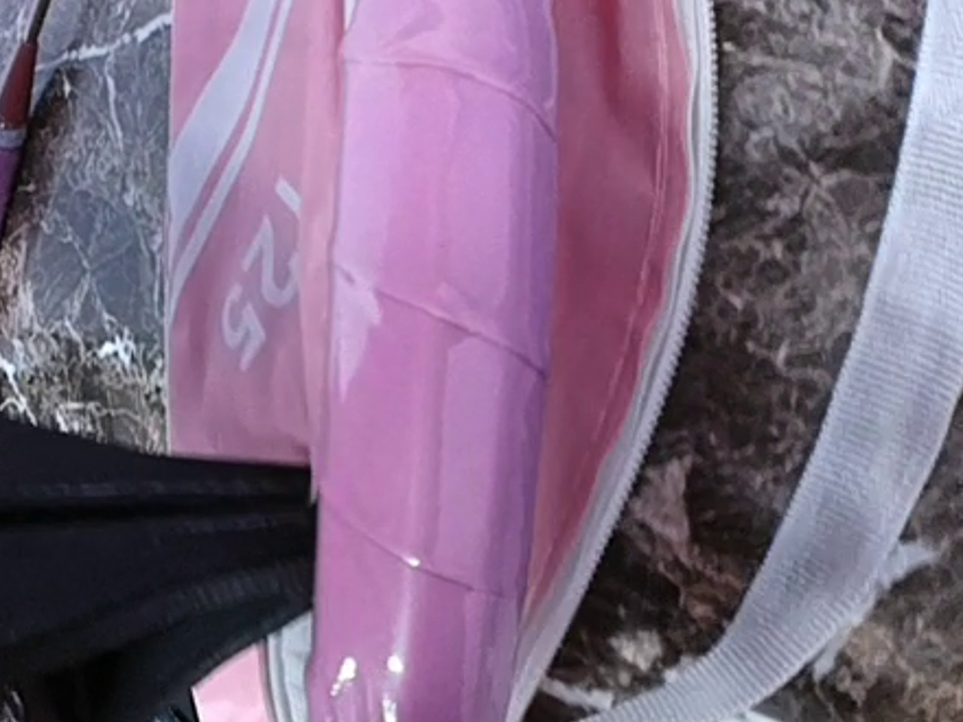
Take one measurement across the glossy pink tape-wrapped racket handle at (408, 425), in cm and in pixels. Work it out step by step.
True span ≈ 2.3 cm
Edges: (328, 421), (540, 433)
Apparent span = √((540 − 328)² + (433 − 421)²) = 212 px
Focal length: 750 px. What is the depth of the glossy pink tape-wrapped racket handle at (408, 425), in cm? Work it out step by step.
Distance = focal length × true span ÷ apparent span = 750 × 2.3 ÷ 212 = 8.1 cm
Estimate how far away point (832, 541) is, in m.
0.10
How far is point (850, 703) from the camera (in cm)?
10.2
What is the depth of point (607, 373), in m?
0.12
